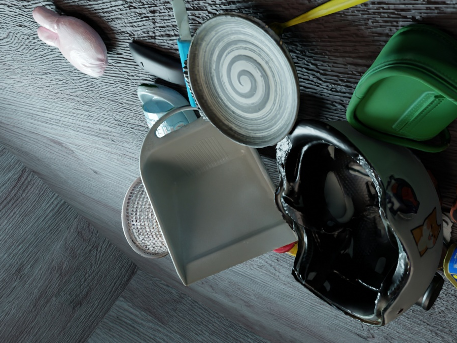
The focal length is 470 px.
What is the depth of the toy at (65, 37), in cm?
84.8
